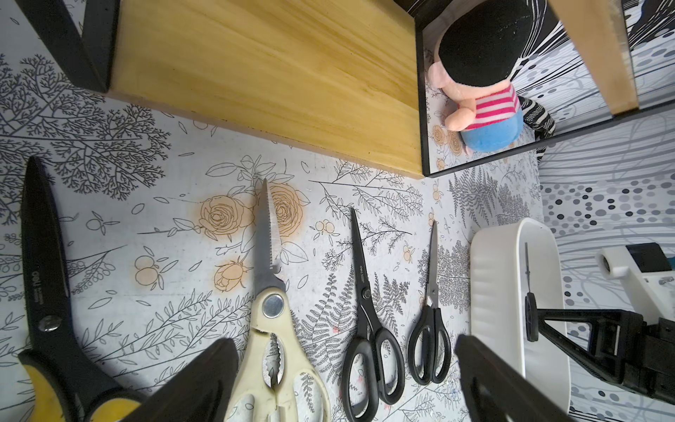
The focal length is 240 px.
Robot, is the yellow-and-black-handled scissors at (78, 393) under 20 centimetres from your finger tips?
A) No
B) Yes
B
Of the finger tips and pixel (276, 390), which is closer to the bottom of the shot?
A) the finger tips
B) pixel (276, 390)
B
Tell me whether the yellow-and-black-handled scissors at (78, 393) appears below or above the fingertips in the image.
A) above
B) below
B
